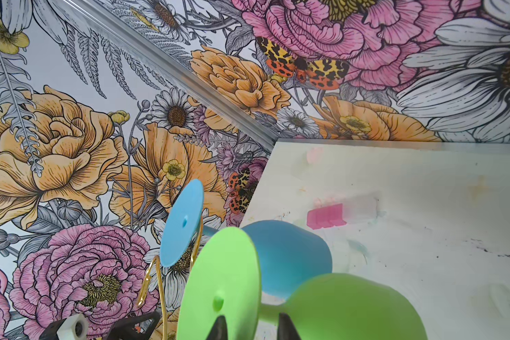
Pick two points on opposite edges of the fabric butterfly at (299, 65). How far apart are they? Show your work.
Physical size ≈ 13.8 cm
Edges: (267, 56), (342, 78)
Size in the image = √((342 − 267)² + (78 − 56)²) = 78 px
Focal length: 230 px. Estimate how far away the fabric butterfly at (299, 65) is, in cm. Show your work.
Depth = focal length × physical size ÷ size in the image = 230 × 13.8 ÷ 78 = 40.7 cm
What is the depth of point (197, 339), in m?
0.118
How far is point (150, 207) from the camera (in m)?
0.666
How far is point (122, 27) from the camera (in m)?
0.536
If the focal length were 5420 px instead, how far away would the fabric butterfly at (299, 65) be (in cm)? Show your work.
Depth = focal length × physical size ÷ size in the image = 5420 × 13.8 ÷ 78 = 958.9 cm
